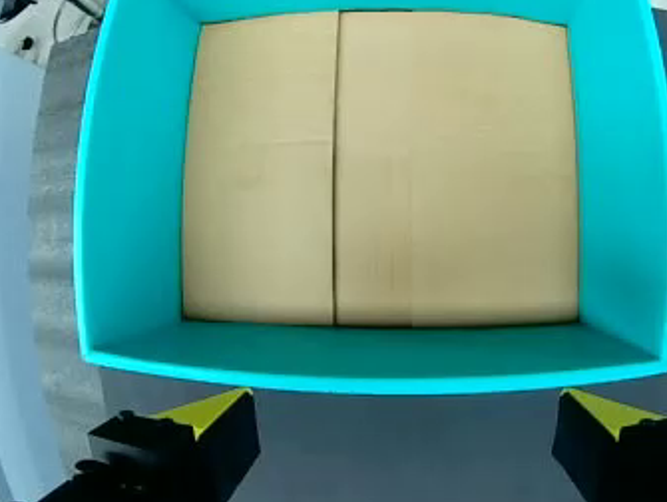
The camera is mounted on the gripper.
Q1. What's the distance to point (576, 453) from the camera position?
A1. 8.3 cm

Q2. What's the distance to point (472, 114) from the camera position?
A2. 32.6 cm

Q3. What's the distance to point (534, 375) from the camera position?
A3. 19.6 cm

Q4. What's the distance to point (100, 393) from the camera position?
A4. 40.6 cm

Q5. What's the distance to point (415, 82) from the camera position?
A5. 33.4 cm

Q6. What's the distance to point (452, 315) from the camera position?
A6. 33.3 cm

